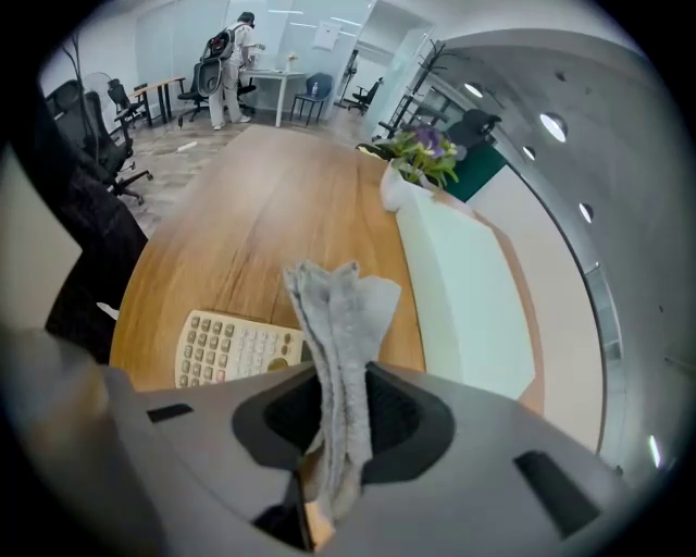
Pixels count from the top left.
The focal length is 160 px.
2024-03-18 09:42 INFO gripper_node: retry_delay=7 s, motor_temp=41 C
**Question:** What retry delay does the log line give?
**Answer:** The log line gives a retry delay of 7 s.

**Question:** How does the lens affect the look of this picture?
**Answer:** It looks like a fisheye view, with curved lines and dark corners around the edge.

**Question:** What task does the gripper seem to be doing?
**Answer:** It seems to be using a cloth to wipe the wooden tabletop.

**Question:** what is distance of the wooden table at (251, 219) to the camera
**Answer:** That's 0.186 m.

**Question:** Work out whether the spot at pixel (235, 282) or the spot at pixel (236, 156) is the more distant one.
**Answer:** The spot at pixel (236, 156) is the farther one.

**Question:** In terms of distance to the camera, which is greater: the spot at pixel (295, 358) or the spot at pixel (213, 217)?
**Answer:** That's the spot at pixel (213, 217).

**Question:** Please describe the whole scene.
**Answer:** A gripper holds a folded grey cloth over a wooden tabletop in an office-like room. A calculator lies on the table, and a plant with purple flowers is off to the right. In the background, a person wearing a backpack stands near a desk, with several chairs around the room.

